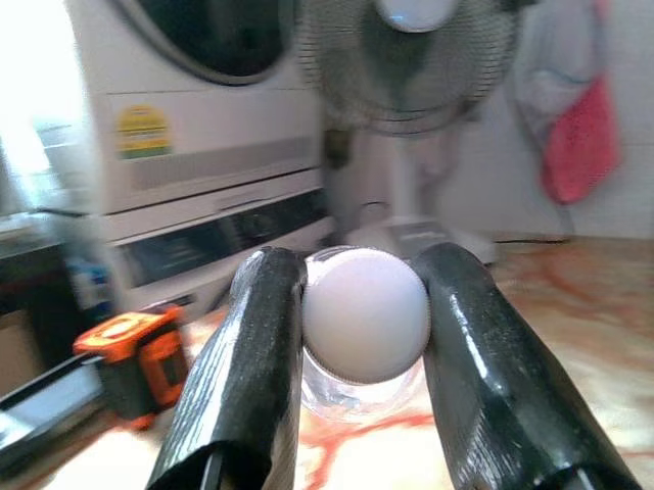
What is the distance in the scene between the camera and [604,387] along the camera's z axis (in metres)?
0.367

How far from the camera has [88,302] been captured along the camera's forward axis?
0.776 metres

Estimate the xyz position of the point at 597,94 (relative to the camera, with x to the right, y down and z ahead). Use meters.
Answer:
(0.498, -0.272, 0.752)

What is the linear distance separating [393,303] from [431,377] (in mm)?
17

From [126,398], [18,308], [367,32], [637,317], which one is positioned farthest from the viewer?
[18,308]

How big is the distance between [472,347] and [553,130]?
876 mm

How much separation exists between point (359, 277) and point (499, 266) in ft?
2.130

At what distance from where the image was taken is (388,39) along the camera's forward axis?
60.1 cm

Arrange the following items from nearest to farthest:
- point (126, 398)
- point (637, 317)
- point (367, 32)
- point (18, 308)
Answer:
point (126, 398) < point (637, 317) < point (367, 32) < point (18, 308)

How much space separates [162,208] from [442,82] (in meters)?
0.546

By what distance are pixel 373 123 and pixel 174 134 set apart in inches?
14.42

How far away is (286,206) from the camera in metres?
0.988

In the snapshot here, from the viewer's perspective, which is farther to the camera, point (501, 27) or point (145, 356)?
point (501, 27)

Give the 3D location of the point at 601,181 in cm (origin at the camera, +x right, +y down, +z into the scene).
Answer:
(54.1, -12.0, 80.6)

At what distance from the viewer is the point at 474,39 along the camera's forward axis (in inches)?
23.79

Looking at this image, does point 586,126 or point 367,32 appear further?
point 586,126

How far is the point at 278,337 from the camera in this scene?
0.066 metres

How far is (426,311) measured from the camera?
84mm

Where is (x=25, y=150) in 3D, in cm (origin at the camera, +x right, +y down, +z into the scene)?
(-63.6, -19.2, 86.1)

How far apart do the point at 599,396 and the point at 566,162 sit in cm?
57.6

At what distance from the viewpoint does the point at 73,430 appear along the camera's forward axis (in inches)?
15.68

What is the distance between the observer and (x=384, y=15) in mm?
550
